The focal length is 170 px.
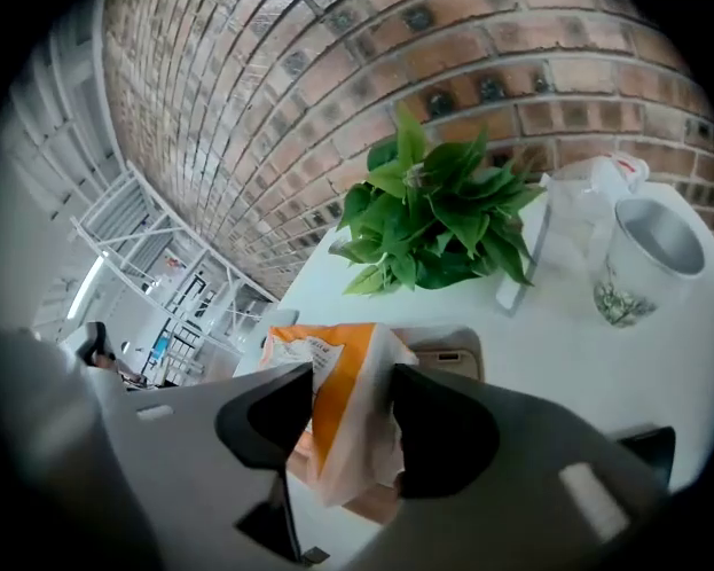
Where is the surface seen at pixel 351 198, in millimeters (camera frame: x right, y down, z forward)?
(-8, -113, 212)

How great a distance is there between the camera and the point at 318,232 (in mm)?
515

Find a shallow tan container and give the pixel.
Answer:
(449, 360)

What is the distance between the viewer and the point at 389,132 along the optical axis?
222 mm

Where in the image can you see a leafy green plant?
(434, 214)

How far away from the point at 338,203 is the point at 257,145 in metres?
0.25

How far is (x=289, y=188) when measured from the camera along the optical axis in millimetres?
405

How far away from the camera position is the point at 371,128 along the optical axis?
0.23 meters

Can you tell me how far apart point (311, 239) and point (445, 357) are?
53.0 cm

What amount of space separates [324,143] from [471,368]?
40.4 centimetres

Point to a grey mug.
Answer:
(646, 256)

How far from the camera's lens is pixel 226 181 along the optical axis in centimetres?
45.8

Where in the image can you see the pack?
(337, 422)

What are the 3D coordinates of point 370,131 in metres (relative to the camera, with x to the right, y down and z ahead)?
(0.022, -0.257, 0.231)

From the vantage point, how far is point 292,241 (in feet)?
2.02

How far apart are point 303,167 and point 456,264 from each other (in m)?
0.38

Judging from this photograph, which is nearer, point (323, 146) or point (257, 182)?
point (323, 146)

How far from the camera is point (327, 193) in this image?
37.7cm

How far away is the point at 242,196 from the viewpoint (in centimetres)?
49.7

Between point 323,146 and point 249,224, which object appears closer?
point 323,146
